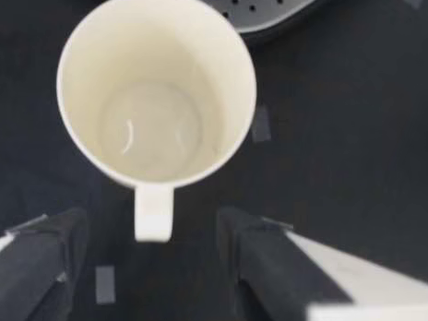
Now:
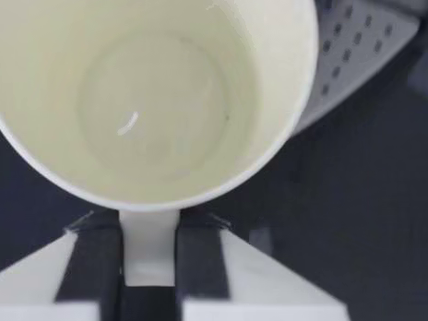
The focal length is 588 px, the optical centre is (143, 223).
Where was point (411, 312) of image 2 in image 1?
[388, 180]
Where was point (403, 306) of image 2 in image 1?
[381, 175]
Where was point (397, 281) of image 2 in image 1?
[375, 154]
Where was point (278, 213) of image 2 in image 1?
[275, 94]
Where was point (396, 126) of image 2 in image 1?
[377, 22]
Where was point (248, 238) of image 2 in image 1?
hidden
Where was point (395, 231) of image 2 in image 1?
[375, 111]
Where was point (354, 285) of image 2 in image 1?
[339, 157]
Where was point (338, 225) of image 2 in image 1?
[326, 105]
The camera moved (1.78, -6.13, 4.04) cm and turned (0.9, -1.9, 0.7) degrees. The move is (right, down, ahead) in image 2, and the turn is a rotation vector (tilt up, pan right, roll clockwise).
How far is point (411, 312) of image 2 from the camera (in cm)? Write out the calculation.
Match in image 1: (388, 180)
Lens distortion: small
With the camera's turn undone = (388, 180) rotated by (-0.9, 1.9, -0.7) degrees = (410, 186)
Parallax in y = 186 − 312 = -126 px
Pixels from centre = 186 − 223 = -37 px
Depth = (focal length × move down − pixels from centre × move ahead) ÷ parallax = (588 × (-6.13) − (-37) × 4.04) ÷ (-126) = (-3604.44 − (-149.48)) ÷ (-126) = -3454.96 ÷ (-126) = 27.4 cm
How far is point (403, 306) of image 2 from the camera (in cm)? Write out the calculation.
Match in image 1: (381, 175)
Lens distortion: small
With the camera's turn undone = (381, 175) rotated by (-0.9, 1.9, -0.7) degrees = (403, 181)
Parallax in y = 181 − 306 = -125 px
Pixels from centre = 181 − 223 = -42 px
Depth = (focal length × move down − pixels from centre × move ahead) ÷ parallax = (588 × (-6.13) − (-42) × 4.04) ÷ (-125) = (-3604.44 − (-169.68)) ÷ (-125) = -3434.76 ÷ (-125) = 27.5 cm
